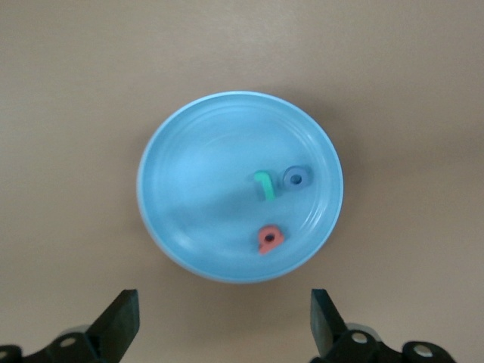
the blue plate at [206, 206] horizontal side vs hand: Left.
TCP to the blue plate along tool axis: 6 in.
